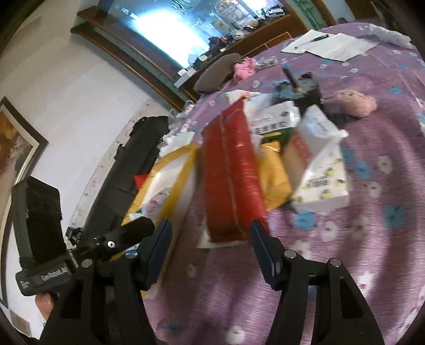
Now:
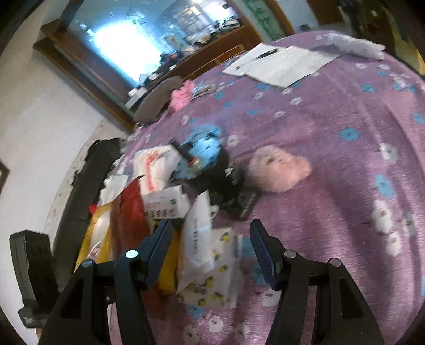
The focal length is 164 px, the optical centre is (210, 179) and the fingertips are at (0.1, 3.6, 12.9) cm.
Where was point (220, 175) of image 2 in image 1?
[316, 101]
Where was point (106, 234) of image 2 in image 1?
[180, 173]
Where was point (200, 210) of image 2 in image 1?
[316, 114]
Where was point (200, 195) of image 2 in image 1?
[310, 107]
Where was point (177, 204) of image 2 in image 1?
[289, 115]
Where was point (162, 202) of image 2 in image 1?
[271, 117]
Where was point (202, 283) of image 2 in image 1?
[323, 175]
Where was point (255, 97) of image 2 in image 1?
[321, 67]
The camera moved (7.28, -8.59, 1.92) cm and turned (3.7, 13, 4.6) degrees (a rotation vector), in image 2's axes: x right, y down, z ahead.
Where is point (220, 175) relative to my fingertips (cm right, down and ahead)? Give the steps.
Same point in image 1: (316, 101)
Lens distortion: too large to triangulate
Depth by eye ≈ 15.5 cm
Right of the camera = (x - centre x) * depth / focal length = (220 - 210) * 15.5 / 164 = 0.9 cm
Down from the camera = (y - centre y) * depth / focal length = (175 - 179) * 15.5 / 164 = -0.4 cm
From the fingertips = (right, down, depth) - fingertips = (0.9, -0.4, 15.5) - (0.1, 3.6, 12.9) = (0.8, -4.0, 2.6) cm
Is that point where the fingertips would close? no
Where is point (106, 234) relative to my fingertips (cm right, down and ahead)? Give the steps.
Same point in image 1: (180, 173)
Lens distortion: too large to triangulate
Depth by eye ≈ 23.2 cm
Right of the camera ≈ -18.1 cm
Down from the camera ≈ 9.6 cm
From the fingertips = (right, down, depth) - fingertips = (-18.1, 9.6, 23.2) - (0.1, 3.6, 12.9) = (-18.2, 6.0, 10.3) cm
Is that point where the fingertips would close? no
